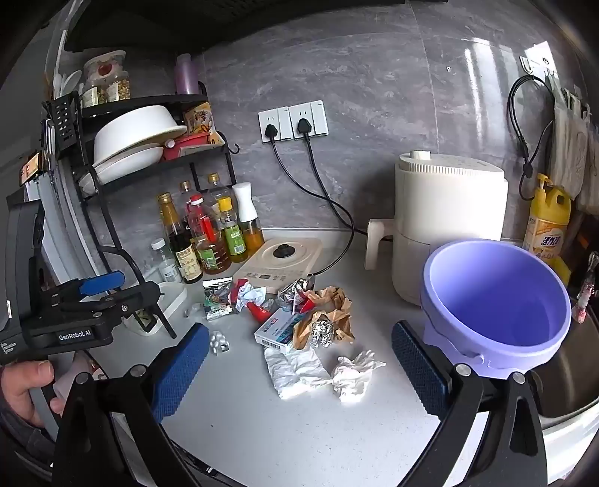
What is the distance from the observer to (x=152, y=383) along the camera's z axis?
61mm

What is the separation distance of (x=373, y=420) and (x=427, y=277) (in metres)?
0.192

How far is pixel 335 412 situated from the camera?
24.9 centimetres

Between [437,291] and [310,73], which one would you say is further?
[310,73]

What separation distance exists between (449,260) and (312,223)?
42.4 centimetres

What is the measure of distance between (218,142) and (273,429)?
663 mm

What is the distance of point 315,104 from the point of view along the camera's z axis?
454mm

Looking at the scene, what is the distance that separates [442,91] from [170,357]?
0.606 m

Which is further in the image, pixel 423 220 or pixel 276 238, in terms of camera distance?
pixel 276 238

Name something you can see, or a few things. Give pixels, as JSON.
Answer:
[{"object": "purple bucket", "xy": [498, 300]}]

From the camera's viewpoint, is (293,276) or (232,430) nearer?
(232,430)

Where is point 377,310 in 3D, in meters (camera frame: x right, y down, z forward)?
(0.144, 0.099, 0.400)

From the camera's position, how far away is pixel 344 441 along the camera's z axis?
0.209 metres

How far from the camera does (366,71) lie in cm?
37.6

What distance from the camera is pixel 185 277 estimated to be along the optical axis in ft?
1.864

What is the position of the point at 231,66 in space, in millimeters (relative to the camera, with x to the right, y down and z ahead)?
(-189, -528, 453)

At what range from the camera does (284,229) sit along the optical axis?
0.672m

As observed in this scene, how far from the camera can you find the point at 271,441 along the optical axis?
22.1 cm
